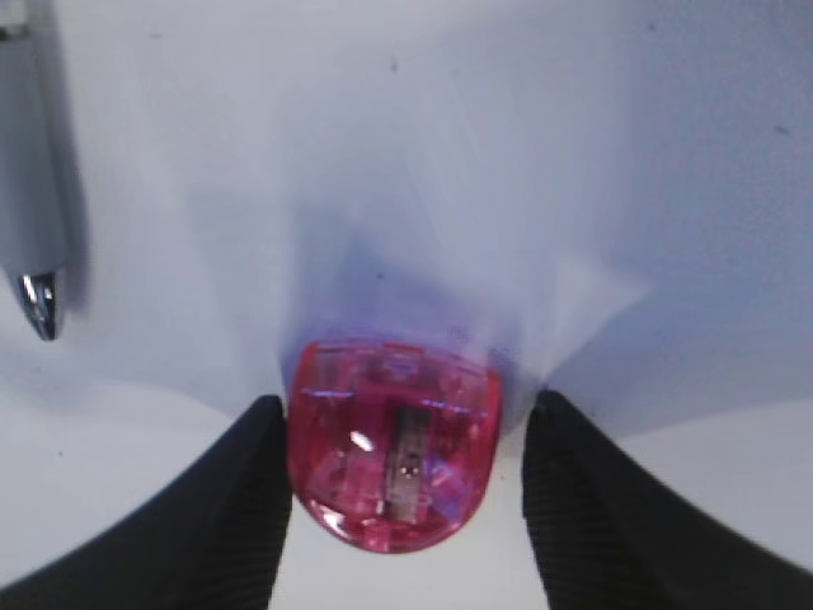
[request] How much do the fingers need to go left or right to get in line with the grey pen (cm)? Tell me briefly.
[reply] Around 6.0 cm left.
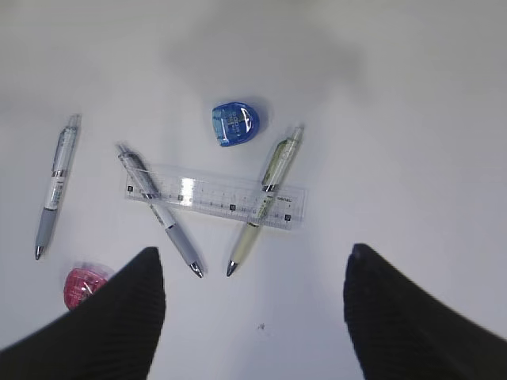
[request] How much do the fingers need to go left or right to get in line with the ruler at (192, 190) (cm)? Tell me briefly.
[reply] Around 5.1 cm left.
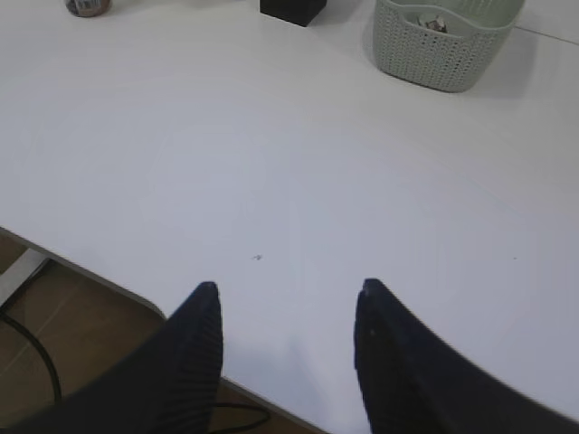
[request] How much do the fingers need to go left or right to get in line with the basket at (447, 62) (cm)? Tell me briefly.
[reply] Around 18.3 cm right.
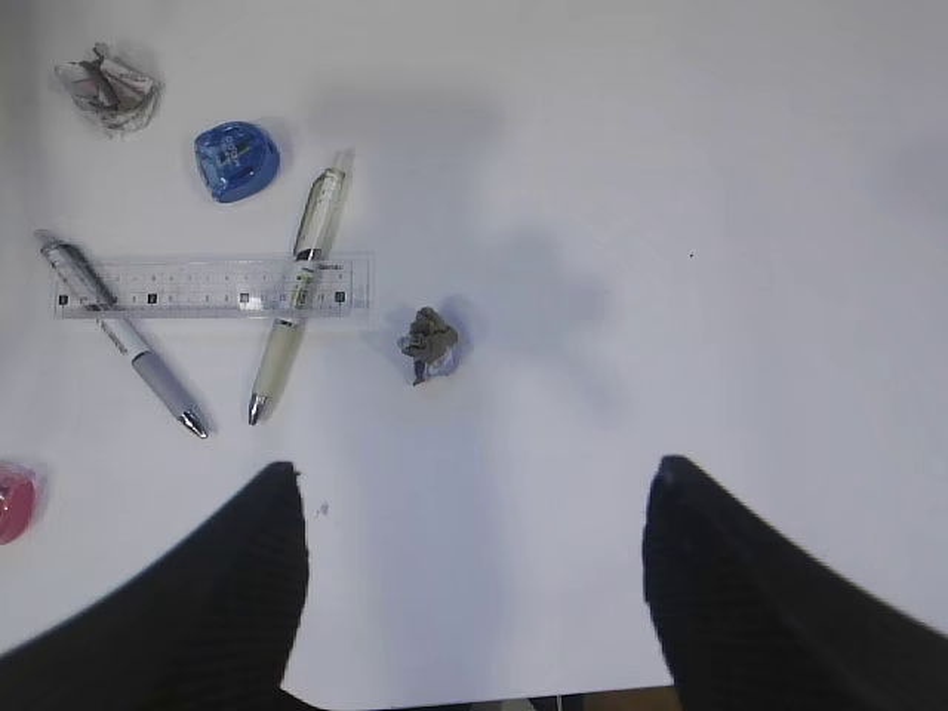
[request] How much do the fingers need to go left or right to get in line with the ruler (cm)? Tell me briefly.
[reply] Around 12.8 cm left.
